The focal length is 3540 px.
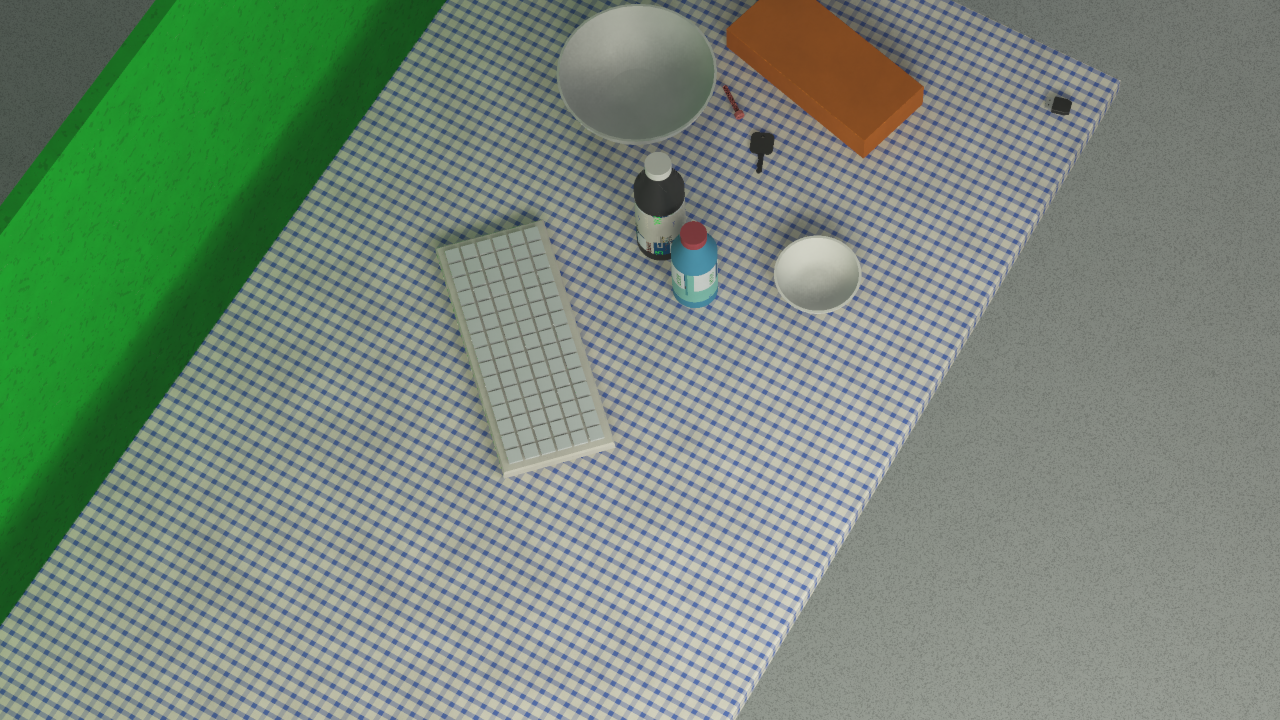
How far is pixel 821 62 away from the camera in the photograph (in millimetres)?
4162

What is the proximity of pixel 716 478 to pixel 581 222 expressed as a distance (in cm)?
36.3

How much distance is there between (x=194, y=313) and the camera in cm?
425.4

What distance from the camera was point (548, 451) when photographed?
13.046 feet

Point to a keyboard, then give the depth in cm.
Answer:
(524,349), 403.8 cm

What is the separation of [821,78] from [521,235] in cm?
40.0

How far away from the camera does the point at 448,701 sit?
3.865 metres

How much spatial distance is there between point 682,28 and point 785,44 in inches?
4.85

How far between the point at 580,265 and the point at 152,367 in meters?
0.537

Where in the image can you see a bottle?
[658,206]

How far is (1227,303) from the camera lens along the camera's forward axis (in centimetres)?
477.4

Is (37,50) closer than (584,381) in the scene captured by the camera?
No

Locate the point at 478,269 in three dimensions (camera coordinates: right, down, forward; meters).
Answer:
(-0.186, -0.104, 4.082)

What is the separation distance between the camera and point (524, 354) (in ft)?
13.226

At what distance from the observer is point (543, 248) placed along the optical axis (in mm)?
4091

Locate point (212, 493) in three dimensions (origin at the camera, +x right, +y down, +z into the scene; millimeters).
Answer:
(-481, 150, 3984)

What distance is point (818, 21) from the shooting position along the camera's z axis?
13.738 feet

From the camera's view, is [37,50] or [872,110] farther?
[37,50]

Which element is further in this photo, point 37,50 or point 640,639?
point 37,50
